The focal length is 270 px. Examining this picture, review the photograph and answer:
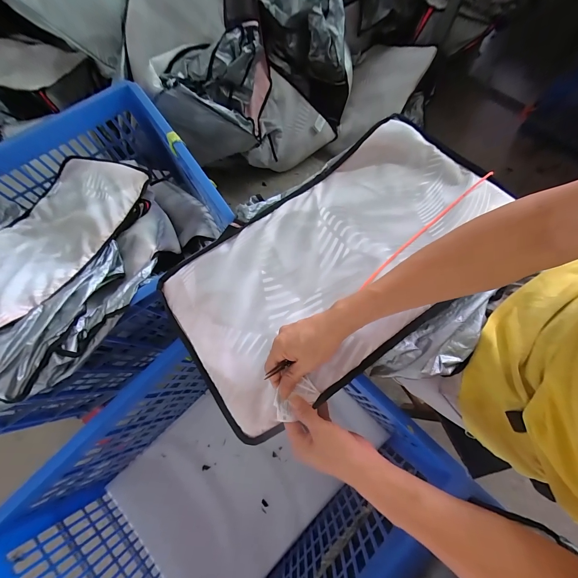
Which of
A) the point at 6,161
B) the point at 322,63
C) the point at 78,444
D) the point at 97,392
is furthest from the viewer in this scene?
the point at 322,63

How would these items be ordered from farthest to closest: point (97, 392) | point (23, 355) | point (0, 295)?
point (97, 392)
point (0, 295)
point (23, 355)

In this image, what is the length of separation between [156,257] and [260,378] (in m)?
0.42

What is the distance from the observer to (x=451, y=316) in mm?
399

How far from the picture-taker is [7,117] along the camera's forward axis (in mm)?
1109

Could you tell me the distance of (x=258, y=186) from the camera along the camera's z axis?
134.0 cm

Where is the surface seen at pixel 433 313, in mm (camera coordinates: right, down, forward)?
(214, 37, 406)

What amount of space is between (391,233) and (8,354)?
0.71m

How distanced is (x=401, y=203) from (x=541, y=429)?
15.20 inches

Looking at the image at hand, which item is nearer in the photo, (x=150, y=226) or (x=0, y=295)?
(x=0, y=295)

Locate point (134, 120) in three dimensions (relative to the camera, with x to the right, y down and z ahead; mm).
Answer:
(-490, -532, 867)

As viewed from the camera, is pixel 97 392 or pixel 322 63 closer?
pixel 97 392

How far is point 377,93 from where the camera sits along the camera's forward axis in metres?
1.22

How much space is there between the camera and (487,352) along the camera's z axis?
38.7 cm

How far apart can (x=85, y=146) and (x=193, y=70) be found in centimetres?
39.6

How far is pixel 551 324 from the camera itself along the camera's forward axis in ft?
1.16

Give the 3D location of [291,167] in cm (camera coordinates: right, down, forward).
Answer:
(1.0, -58.1, 130.7)

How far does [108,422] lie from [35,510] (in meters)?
0.27

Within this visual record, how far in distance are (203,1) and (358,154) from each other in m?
0.72

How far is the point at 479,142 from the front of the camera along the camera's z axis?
4.180 ft

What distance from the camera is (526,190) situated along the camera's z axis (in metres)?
1.32

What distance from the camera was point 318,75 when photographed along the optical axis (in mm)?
1094

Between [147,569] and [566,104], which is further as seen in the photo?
[566,104]
